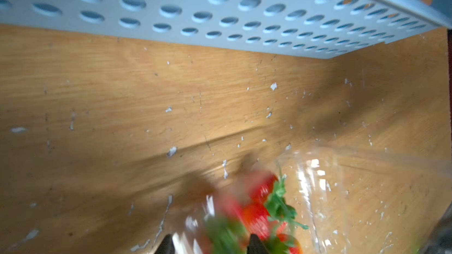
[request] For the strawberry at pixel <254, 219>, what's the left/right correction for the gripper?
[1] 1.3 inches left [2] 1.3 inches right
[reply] 2
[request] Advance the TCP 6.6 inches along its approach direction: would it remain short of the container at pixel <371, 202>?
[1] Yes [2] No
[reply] 2
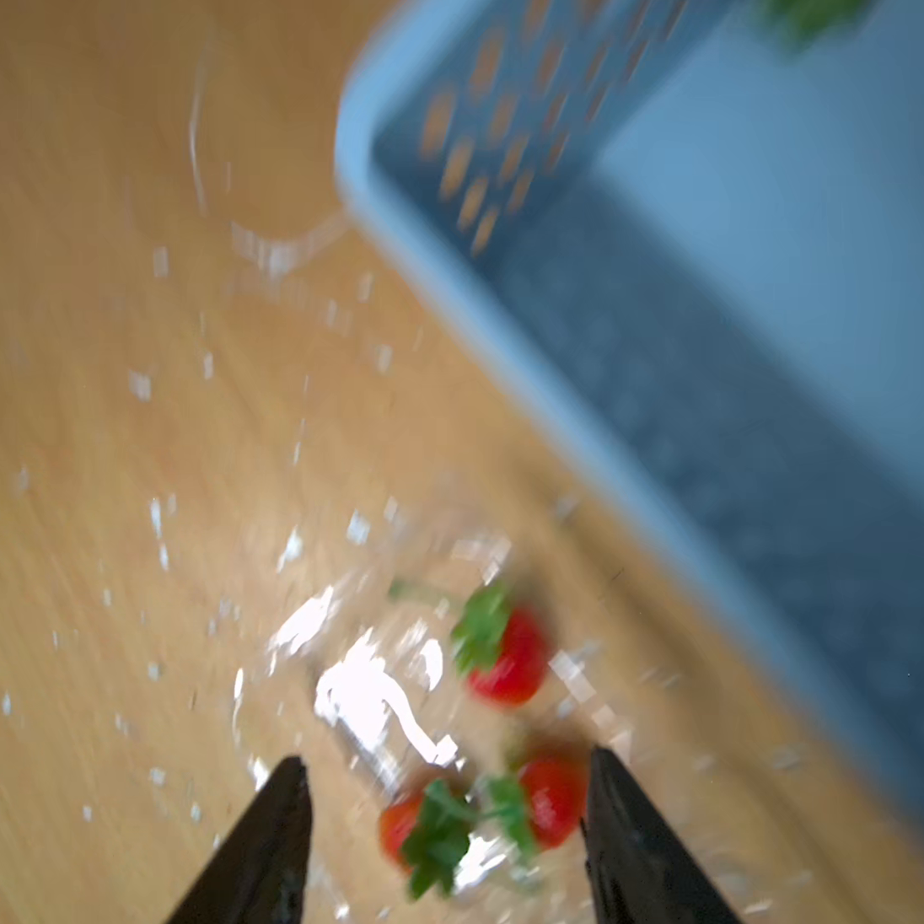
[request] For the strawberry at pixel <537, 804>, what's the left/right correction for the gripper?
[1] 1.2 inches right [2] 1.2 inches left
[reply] 1
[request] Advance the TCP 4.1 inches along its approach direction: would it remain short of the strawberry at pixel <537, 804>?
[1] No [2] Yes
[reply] 1
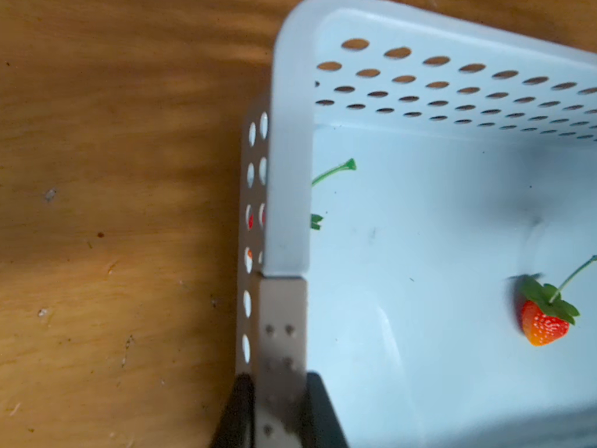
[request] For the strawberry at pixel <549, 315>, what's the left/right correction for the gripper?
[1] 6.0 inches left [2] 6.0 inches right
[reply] 2
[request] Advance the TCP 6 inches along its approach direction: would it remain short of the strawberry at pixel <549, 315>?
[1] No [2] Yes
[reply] 1
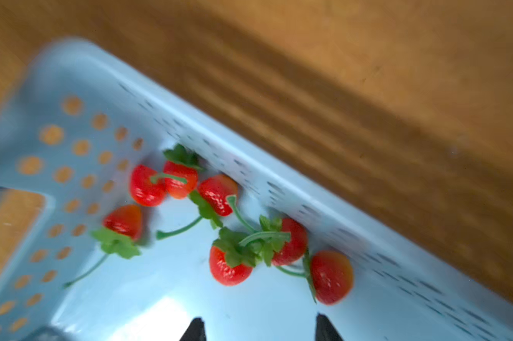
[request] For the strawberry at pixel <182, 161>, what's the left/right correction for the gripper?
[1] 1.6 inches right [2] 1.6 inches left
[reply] 2
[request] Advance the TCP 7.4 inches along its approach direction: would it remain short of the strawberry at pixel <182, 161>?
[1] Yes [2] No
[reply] 2
